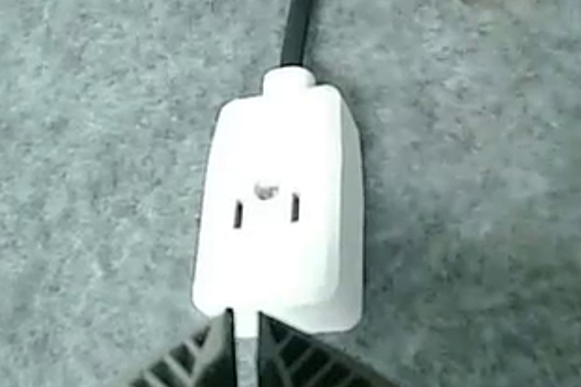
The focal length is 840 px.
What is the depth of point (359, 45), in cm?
19.5
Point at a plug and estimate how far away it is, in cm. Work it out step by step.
Location: (281, 214)
Opposite edges: (204, 201), (360, 204)
Size in the image = √((360 − 204)² + (204 − 201)²) = 156 px
Physical size ≈ 3.2 cm
Distance from the camera = focal length × physical size / size in the image = 840 × 3.2 / 156 = 17.2 cm
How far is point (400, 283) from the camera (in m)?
0.174
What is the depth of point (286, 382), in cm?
10.7
